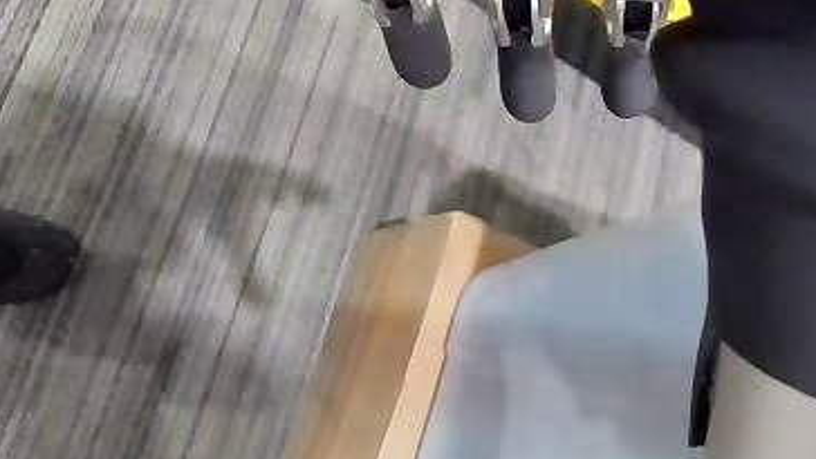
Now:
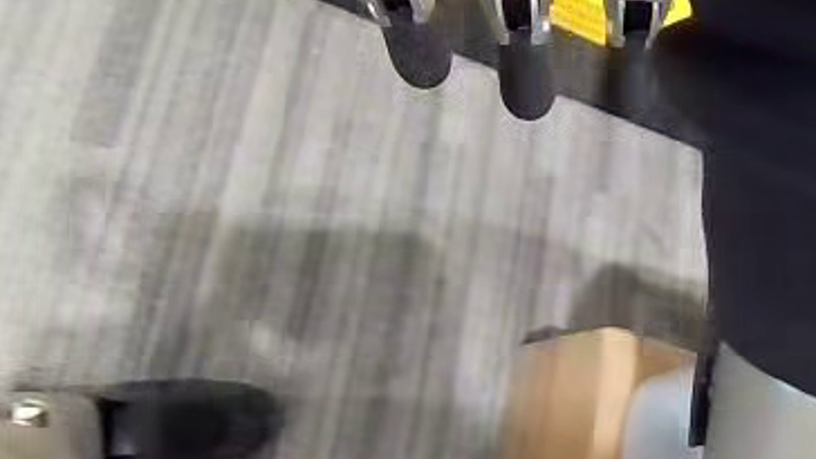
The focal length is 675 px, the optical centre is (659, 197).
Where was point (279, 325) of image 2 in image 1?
[94, 167]
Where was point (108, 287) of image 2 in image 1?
out of view
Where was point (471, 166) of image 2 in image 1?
[343, 39]
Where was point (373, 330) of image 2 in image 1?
[206, 188]
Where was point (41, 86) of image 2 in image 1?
out of view
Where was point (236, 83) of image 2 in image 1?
out of view
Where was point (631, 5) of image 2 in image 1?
on the gripper
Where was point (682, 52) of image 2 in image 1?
on the gripper
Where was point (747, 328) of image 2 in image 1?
on the gripper
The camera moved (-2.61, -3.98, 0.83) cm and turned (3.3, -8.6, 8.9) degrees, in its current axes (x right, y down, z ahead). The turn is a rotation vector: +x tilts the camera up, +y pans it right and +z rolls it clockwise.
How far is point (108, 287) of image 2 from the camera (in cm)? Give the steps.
Match in image 1: out of view, so can't triangulate
Depth by eye ≈ 51.6 cm
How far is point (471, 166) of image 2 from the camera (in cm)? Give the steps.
Match in image 1: (343, 39)
Lens distortion: small
With the camera's turn undone = (343, 39) rotated by (-3.3, 8.6, -8.9) degrees = (445, 127)
Parallax in y = 127 − 166 = -39 px
Pixels from centre = 127 − 197 = -70 px
Depth = (focal length × move down − pixels from centre × move ahead) ÷ parallax = (675 × (-3.98) − (-70) × 0.83) ÷ (-39) = (-2686.5 − (-58.1)) ÷ (-39) = -2628.4 ÷ (-39) = 67.4 cm
